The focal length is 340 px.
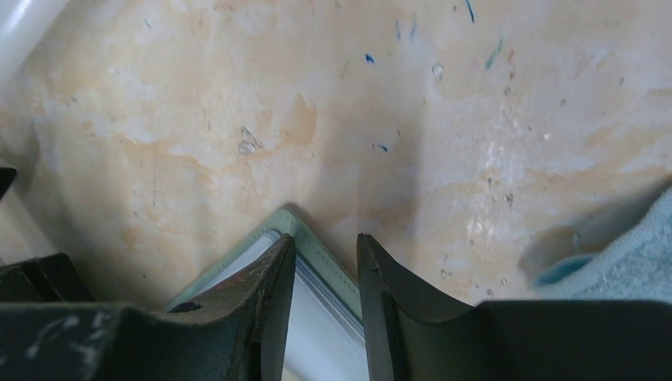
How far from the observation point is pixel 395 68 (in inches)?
5.06

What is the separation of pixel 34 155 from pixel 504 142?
0.225 meters

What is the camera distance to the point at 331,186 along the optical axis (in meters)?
0.147

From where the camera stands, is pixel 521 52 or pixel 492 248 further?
pixel 492 248

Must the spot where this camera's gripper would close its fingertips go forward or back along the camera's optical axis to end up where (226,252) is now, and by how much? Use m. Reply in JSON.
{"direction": "forward", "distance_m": 0.020}

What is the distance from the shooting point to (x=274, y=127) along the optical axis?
0.476 feet

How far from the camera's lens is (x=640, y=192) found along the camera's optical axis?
0.124 metres

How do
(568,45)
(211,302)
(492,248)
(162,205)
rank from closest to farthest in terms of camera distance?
(211,302), (568,45), (492,248), (162,205)

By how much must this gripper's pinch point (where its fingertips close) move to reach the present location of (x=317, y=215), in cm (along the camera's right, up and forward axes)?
(-0.4, 1.0, 0.4)

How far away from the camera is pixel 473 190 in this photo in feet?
0.446

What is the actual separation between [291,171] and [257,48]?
5.2 centimetres

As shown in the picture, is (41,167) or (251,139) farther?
(41,167)

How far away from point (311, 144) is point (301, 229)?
3.9cm

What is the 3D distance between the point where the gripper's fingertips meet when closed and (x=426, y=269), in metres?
0.046

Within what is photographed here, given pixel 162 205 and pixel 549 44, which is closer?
pixel 549 44

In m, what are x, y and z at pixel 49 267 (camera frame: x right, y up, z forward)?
(-0.140, -0.037, 0.166)

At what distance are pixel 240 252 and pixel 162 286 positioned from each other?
5.5 cm

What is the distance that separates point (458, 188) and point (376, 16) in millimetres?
73

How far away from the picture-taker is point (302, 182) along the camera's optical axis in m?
0.150

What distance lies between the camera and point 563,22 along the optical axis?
0.114 metres

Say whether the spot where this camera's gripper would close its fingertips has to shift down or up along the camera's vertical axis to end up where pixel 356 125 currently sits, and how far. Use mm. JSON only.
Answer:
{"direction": "up", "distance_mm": 47}

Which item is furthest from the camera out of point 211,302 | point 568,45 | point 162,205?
point 162,205

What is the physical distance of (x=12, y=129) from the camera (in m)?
0.174

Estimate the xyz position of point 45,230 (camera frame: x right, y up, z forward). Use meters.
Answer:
(-0.163, -0.021, 0.190)

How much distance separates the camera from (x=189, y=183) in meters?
0.162

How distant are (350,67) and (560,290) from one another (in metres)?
0.112

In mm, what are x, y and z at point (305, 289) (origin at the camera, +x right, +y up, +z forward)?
(-15, -46, 163)
